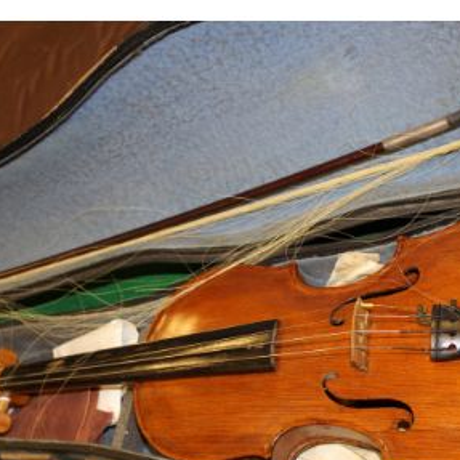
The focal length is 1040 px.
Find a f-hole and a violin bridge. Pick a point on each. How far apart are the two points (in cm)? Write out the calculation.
F-hole: at (375, 294), depth ≈ 72.9 cm
Violin bridge: at (359, 334), depth ≈ 71.2 cm
Difference across the image ≈ 3.0 cm
Depth difference = 72.9 − 71.2 = 1.7 cm
Total distance = √(difference across the image² + depth difference²) = √(3.0² + 1.7²) = 3.4 cm
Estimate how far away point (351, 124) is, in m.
0.800
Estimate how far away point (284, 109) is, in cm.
81.8
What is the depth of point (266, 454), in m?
0.723
